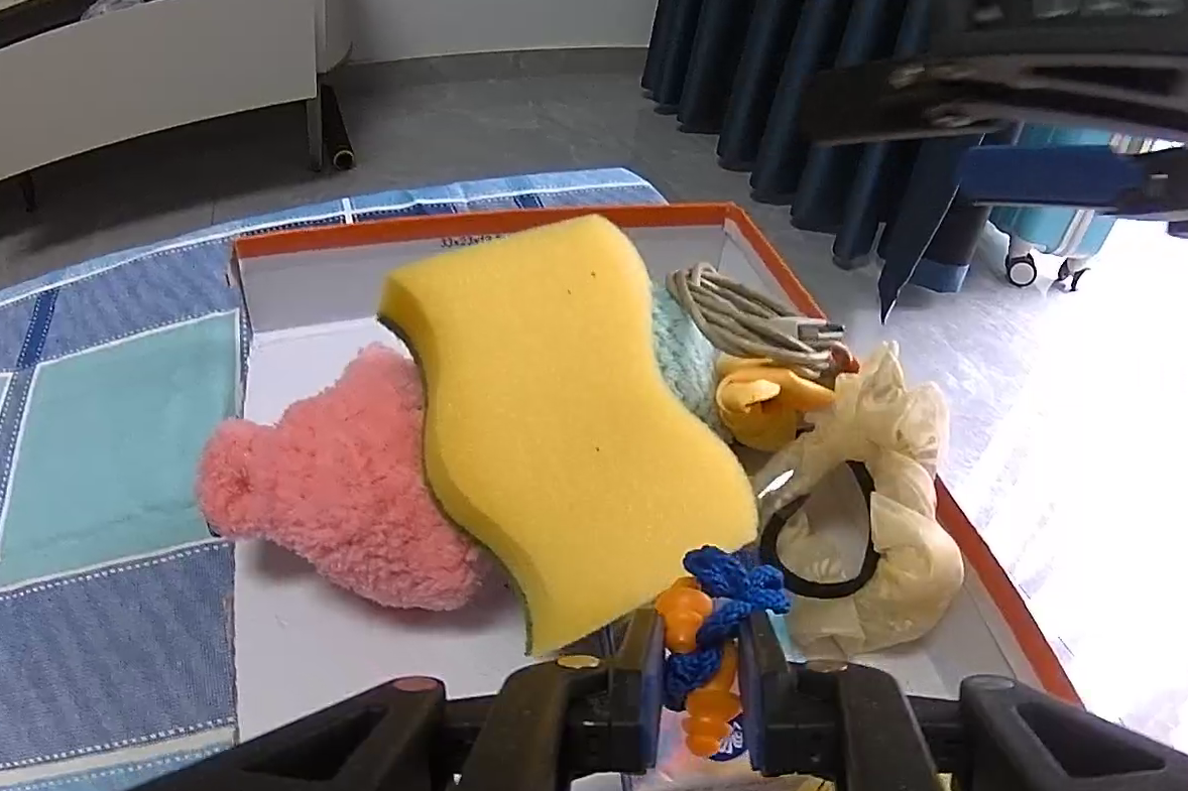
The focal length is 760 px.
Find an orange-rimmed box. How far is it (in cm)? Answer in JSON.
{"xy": [992, 576], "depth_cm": 22.4}
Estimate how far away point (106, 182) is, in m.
1.00
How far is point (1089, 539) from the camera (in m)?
0.88
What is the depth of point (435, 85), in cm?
143.8
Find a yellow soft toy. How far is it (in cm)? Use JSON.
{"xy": [764, 401], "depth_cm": 24.9}
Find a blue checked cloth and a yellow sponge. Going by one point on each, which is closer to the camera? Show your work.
Blue checked cloth: at (68, 415), depth ~ 23.9 cm
Yellow sponge: at (554, 415), depth ~ 17.9 cm
Depths: 17.9 < 23.9
Closer to the camera: yellow sponge
